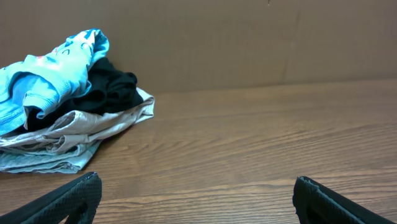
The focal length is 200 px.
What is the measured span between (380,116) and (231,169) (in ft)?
1.383

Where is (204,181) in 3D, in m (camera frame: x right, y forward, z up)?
(0.009, 0.316, -0.109)

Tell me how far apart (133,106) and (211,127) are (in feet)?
0.579

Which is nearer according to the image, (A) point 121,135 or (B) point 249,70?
(A) point 121,135

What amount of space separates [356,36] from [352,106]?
250mm

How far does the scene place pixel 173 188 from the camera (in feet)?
1.003

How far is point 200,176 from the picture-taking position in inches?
12.84

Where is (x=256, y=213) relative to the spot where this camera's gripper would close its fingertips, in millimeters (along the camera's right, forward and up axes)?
(78, 174, -101)

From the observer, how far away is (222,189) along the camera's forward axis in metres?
0.304

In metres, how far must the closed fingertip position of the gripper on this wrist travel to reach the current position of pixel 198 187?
0.227

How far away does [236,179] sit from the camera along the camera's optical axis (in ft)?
1.047

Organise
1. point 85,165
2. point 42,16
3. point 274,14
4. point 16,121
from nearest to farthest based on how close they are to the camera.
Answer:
point 16,121 → point 85,165 → point 42,16 → point 274,14

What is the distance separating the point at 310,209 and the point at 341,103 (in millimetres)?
578

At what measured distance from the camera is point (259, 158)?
0.362 metres

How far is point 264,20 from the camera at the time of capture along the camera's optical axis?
0.548m

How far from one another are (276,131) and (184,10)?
36.4cm

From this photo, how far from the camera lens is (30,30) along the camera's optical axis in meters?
0.475

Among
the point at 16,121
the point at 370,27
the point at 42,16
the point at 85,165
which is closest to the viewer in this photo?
the point at 16,121

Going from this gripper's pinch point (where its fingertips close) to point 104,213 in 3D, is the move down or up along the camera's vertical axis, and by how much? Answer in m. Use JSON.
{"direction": "down", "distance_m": 0.102}

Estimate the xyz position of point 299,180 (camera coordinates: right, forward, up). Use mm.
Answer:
(46, 92, -31)

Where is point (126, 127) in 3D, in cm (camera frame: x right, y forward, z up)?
(-15.5, 42.7, -3.1)

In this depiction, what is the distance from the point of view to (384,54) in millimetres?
671

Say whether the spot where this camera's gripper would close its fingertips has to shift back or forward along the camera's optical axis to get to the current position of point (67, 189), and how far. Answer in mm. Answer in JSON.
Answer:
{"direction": "back", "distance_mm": 22}

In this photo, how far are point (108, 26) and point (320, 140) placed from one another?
0.550m

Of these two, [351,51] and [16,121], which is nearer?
[16,121]

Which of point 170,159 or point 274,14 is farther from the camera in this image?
point 274,14

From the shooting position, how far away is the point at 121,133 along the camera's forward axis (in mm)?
431
